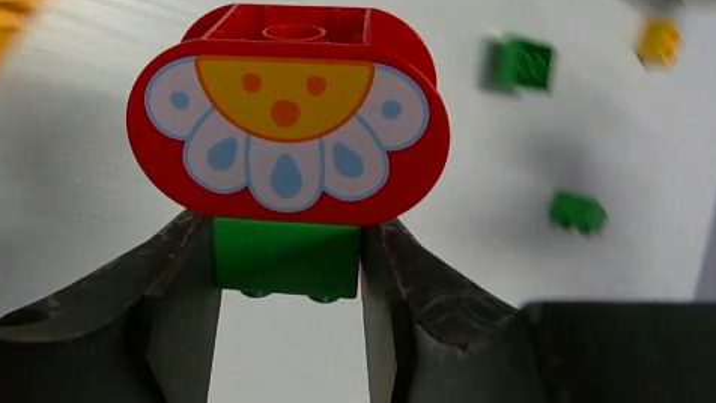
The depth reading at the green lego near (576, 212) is 44 centimeters.
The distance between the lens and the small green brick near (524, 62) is 37 centimeters.
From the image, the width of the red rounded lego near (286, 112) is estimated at 6 centimeters.
